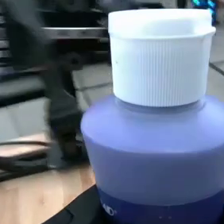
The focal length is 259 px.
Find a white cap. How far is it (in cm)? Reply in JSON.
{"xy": [161, 56], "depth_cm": 6.1}
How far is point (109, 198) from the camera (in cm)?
7.5
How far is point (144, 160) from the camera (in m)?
0.063
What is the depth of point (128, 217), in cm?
7.4
